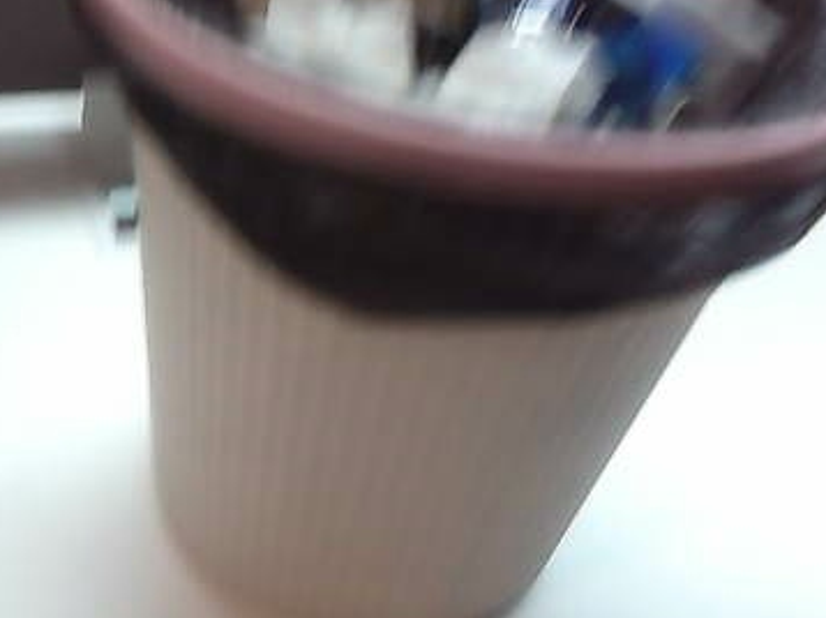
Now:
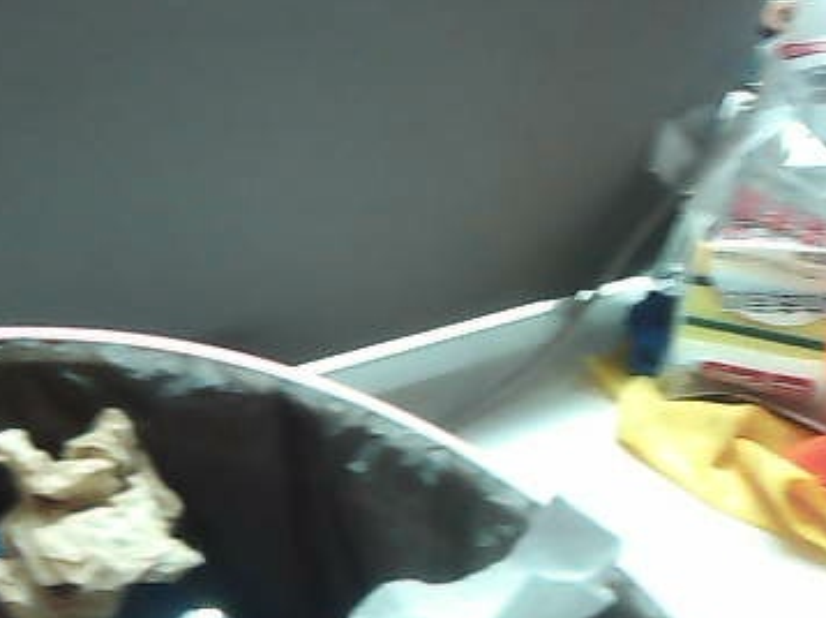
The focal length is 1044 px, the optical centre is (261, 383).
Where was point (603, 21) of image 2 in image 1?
out of view
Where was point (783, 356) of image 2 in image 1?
out of view
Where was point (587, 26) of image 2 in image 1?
out of view
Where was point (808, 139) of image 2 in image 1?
out of view
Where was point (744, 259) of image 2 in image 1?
out of view
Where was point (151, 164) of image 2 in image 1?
out of view
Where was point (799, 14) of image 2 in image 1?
out of view
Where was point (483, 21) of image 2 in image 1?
out of view
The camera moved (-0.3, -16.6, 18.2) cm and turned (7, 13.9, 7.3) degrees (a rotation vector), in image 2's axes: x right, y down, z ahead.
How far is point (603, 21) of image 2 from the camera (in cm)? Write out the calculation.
Match in image 1: out of view, so can't triangulate
Depth ~ 66.7 cm
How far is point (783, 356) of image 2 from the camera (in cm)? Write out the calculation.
Match in image 1: out of view, so can't triangulate
Depth ~ 69.2 cm
